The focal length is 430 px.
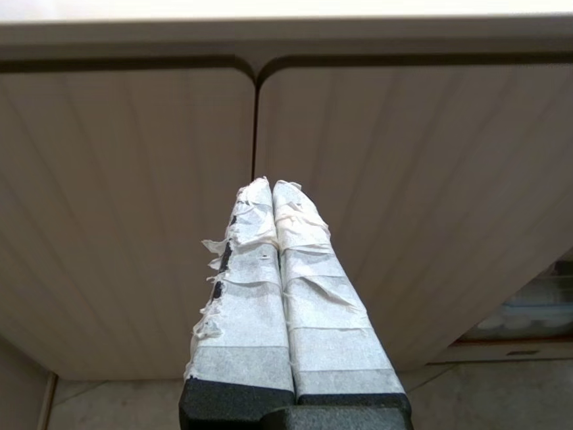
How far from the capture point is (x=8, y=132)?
0.33 metres

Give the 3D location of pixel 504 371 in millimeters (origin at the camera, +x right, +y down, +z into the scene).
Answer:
(538, 388, 1121)

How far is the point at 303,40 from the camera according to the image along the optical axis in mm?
302

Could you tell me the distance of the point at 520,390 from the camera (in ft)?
3.59

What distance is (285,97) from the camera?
0.33 metres

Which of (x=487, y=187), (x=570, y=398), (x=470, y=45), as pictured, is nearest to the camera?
(x=470, y=45)

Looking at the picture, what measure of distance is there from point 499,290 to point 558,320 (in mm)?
397

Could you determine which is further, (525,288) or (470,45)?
(525,288)

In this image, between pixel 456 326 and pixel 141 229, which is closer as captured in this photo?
pixel 141 229

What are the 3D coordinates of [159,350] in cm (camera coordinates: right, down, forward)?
(-24.7, 26.4, 80.9)

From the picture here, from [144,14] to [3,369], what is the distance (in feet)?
2.58

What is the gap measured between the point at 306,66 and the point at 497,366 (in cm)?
107.5

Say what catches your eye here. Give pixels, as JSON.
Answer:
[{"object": "clear blue-tinted plastic box", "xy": [570, 295]}]

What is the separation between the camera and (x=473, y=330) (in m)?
1.01

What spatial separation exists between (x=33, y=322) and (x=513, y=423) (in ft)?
3.50

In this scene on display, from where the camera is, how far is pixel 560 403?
108.9 cm

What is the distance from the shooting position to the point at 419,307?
28.37 inches

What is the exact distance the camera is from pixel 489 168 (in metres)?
0.44
